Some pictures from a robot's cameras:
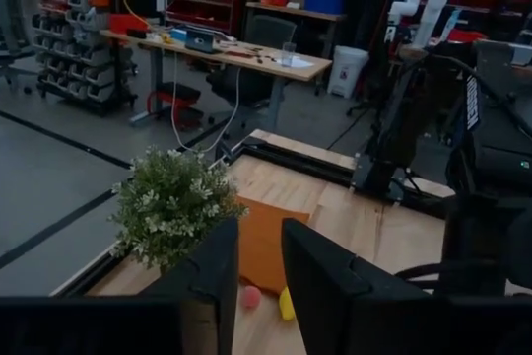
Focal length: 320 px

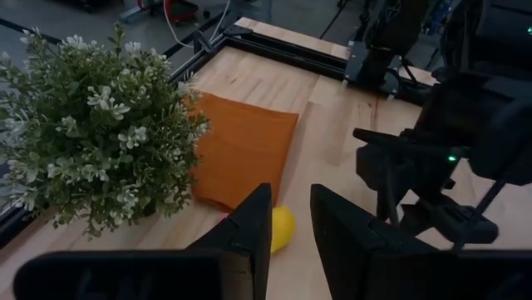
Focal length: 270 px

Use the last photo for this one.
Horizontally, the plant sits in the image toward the left.
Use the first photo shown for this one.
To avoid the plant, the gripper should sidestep right.
